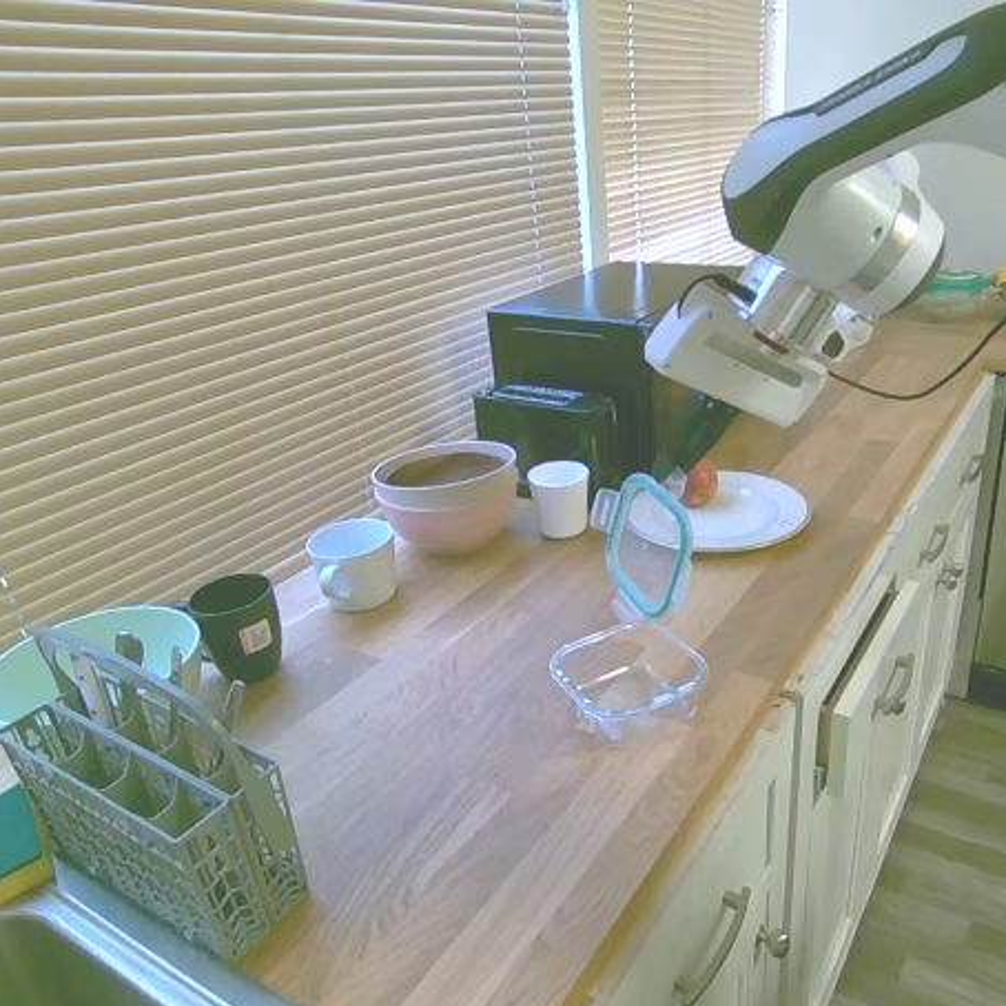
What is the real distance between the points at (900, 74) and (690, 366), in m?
0.286
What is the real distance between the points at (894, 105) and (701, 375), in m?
0.288
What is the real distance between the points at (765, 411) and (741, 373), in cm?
6.1
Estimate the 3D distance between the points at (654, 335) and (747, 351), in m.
0.091
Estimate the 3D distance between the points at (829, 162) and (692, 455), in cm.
32.0
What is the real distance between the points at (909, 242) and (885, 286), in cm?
3.5
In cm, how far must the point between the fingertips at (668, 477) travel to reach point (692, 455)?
3.5
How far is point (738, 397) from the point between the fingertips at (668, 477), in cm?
10.5
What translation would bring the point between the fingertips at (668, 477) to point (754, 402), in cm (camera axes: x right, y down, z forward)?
7.9, -6.9, -3.2
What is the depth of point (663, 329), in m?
0.750
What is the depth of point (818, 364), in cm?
82.2
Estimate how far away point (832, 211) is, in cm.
62.3
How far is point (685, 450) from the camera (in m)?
0.830
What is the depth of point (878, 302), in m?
0.673
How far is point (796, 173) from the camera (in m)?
0.592
